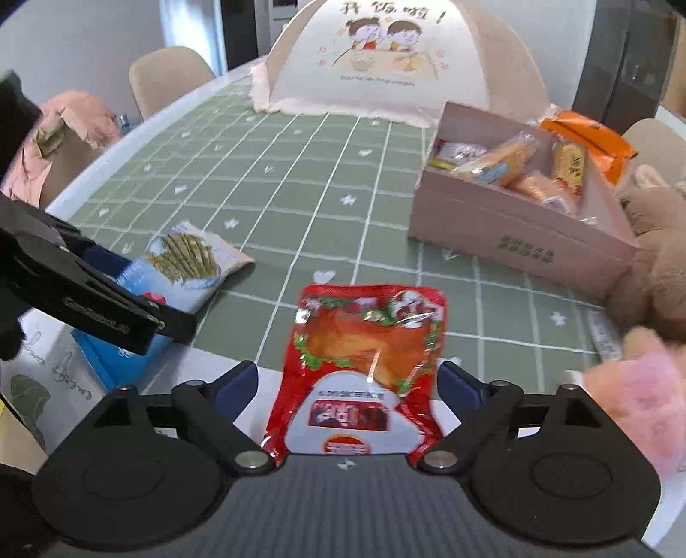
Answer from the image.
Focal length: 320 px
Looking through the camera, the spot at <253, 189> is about 309mm away.
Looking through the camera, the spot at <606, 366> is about 159mm away.
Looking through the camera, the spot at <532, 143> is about 303mm away.
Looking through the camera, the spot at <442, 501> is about 44mm away.
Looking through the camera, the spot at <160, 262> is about 217mm away.
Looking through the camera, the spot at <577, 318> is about 213mm away.
